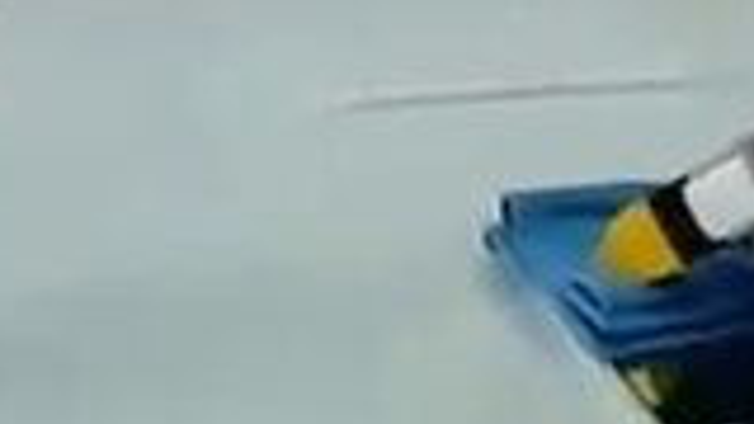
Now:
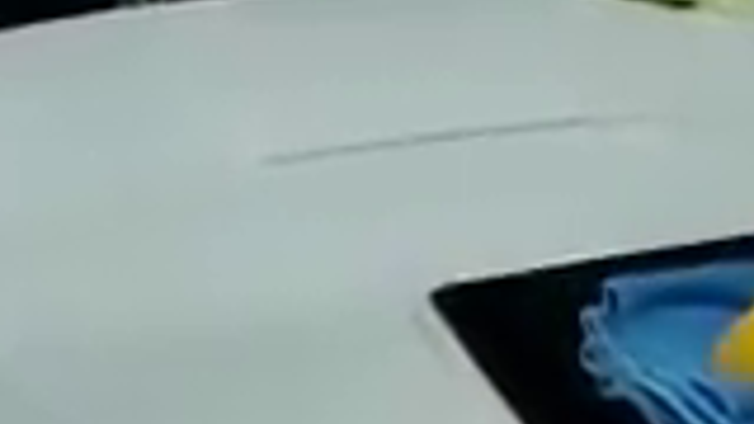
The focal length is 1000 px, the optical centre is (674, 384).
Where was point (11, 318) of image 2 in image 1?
[54, 254]
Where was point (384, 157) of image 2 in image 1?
[441, 109]
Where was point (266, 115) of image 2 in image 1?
[319, 62]
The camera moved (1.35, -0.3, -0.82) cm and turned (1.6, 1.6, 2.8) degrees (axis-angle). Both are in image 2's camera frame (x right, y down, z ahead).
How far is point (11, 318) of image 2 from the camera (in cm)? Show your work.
Match in image 1: (54, 254)
Lens distortion: too large to triangulate
Depth ≈ 38.1 cm
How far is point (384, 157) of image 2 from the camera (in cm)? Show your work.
Match in image 1: (441, 109)
Lens distortion: too large to triangulate
Depth ≈ 57.2 cm
